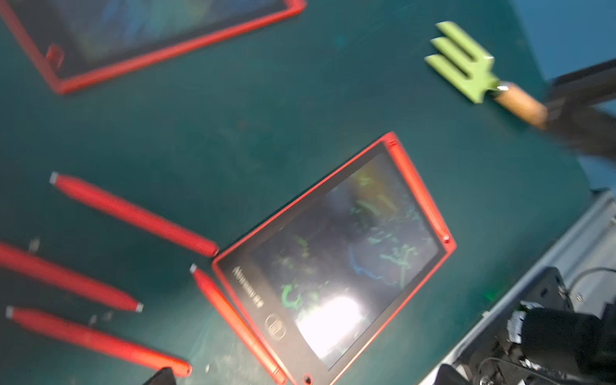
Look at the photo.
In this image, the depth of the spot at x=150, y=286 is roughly 7.2 inches.
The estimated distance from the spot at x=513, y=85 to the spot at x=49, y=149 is 19.2 inches.
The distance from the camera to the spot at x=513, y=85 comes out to 14.1 inches.
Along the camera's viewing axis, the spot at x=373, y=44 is 12.0 inches out.
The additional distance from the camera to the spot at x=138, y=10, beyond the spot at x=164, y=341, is 1.7 inches.
